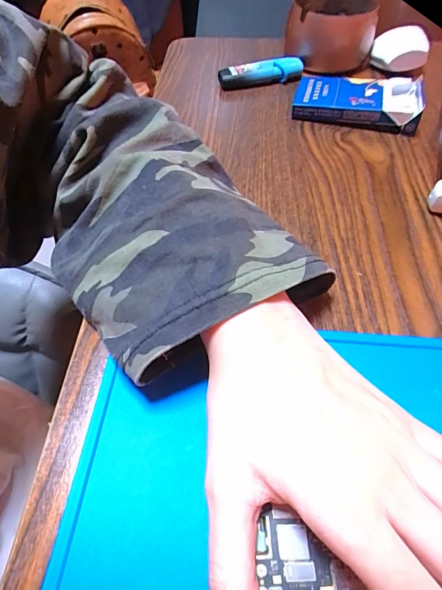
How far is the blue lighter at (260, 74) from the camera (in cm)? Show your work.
Opposite edges: (218, 79), (304, 67)
Physical size ≈ 8.5 cm
Apparent size = sqrt((304 - 218)^2 + (79 - 67)^2) = 87 px
Focal length ≈ 360 px
Depth = focal length * physical size / apparent size = 360 * 8.5 / 87 = 35.2 cm
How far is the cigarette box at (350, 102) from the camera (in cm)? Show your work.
Opposite edges: (292, 102), (424, 108)
Physical size ≈ 11.7 cm
Apparent size = sqrt((424 - 292)^2 + (108 - 102)^2) = 132 px
Depth = focal length * physical size / apparent size = 360 * 11.7 / 132 = 31.9 cm
